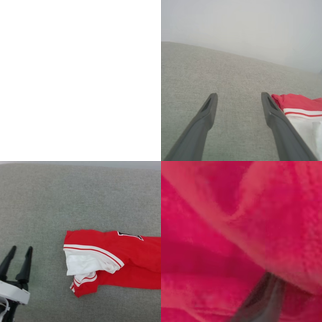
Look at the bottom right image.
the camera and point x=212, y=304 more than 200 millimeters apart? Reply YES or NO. NO
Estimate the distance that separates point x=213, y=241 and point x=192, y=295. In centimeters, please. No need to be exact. Somewhere around 2 centimeters.
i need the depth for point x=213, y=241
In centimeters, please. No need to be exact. 11 centimeters, roughly.
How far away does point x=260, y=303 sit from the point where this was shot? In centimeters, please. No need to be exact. Roughly 9 centimeters from the viewpoint.
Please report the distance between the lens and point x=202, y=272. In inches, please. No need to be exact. Maybe 4 inches.
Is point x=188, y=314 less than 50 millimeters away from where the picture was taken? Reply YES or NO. NO
